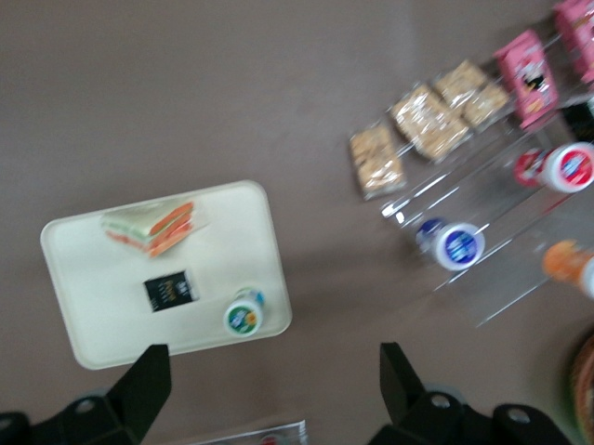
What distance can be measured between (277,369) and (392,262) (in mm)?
275

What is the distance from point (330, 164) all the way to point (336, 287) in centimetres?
20.7

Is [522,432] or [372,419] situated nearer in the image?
[522,432]

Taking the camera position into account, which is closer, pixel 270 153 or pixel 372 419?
pixel 270 153

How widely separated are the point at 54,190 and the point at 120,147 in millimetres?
134

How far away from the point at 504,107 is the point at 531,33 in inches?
4.29

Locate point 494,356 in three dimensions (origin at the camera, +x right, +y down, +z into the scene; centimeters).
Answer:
(34.9, 23.8, 62.5)

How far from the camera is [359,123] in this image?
0.578 m

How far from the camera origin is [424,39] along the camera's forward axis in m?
0.561

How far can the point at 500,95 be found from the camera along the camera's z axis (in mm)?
518

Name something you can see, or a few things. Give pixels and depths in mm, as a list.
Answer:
- tray (93, 307): 612 mm

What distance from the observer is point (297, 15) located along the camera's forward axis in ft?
1.831

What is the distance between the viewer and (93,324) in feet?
2.021

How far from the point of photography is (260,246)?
1.969 feet

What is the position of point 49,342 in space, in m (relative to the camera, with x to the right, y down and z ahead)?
(-0.430, 0.209, 0.621)

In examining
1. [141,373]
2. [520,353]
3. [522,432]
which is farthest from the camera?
[520,353]

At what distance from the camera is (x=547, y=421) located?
0.284 ft

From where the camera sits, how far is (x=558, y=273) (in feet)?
1.408
